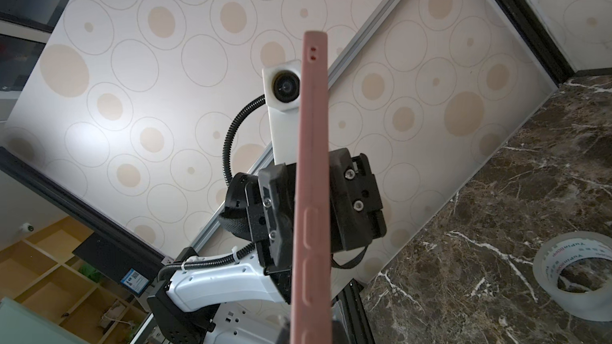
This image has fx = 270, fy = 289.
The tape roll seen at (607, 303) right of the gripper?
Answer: yes
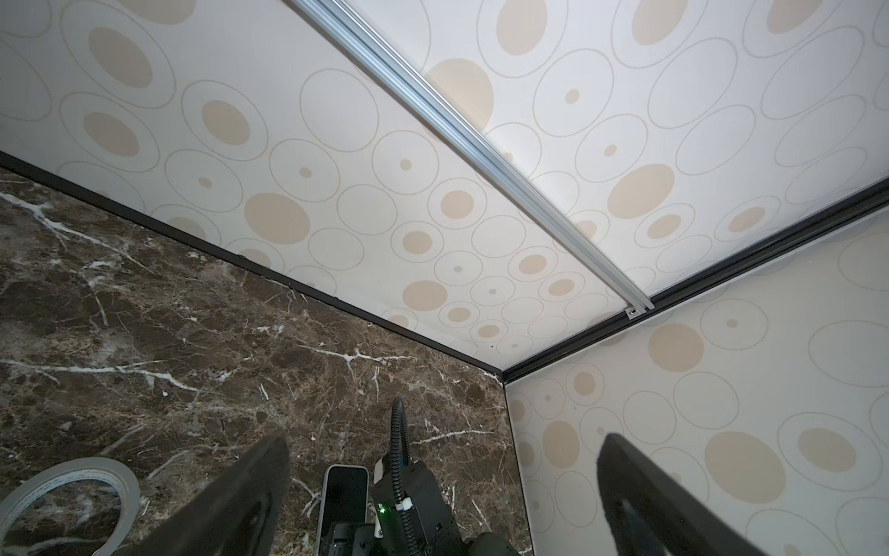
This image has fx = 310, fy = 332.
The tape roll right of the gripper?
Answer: no
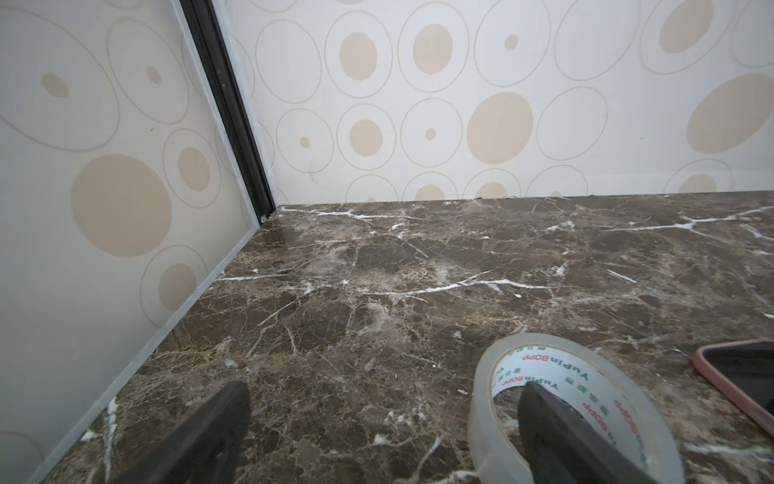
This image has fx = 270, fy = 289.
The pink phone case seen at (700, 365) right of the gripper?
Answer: yes
